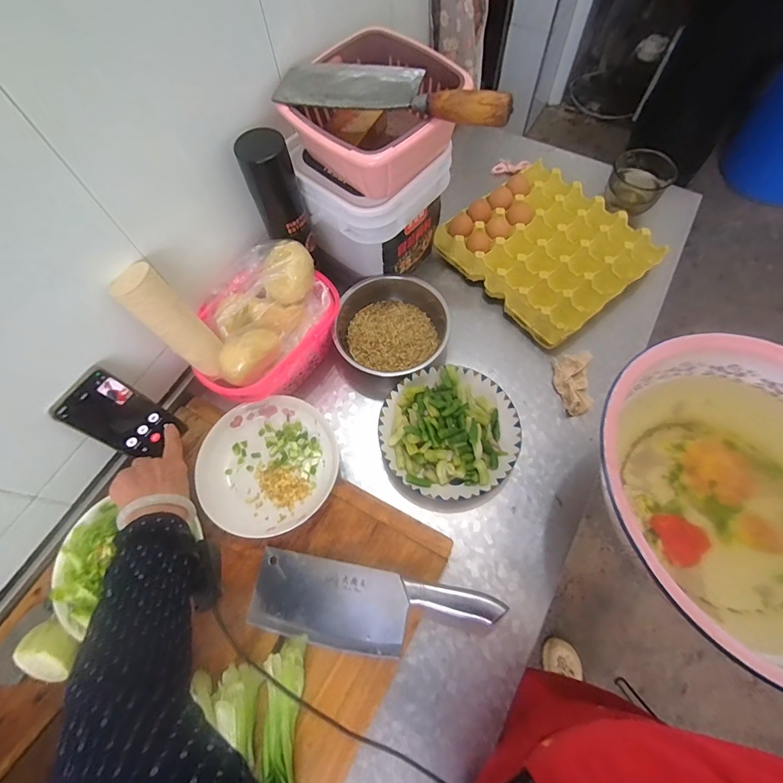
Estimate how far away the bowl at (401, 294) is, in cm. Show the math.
Endpoints: (334, 326), (450, 326)
Real size ≈ 19.1 cm
Size in the image = 450 - 334 = 116 px
Focal length ≈ 410 px
Depth = focal length · real size / size in the image = 410 · 19.1 / 116 = 67.5 cm
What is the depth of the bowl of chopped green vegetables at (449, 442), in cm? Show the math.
Endpoints: (377, 434), (522, 434)
Real size ≈ 21.2 cm
Size in the image = 522 - 377 = 145 px
Depth = focal length · real size / size in the image = 410 · 21.2 / 145 = 59.9 cm
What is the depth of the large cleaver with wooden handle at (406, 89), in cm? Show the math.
Endpoints: (281, 79), (513, 103)
Real size ≈ 28.7 cm
Size in the image = √((513 - 281)² + (103 - 79)²) = 233 px
Depth = focal length · real size / size in the image = 410 · 28.7 / 233 = 50.5 cm
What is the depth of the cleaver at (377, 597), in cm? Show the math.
Endpoints: (259, 569), (498, 621)
Real size ≈ 29.7 cm
Size in the image = √((498 - 259)² + (621 - 569)²) = 245 px
Depth = focal length · real size / size in the image = 410 · 29.7 / 245 = 49.7 cm
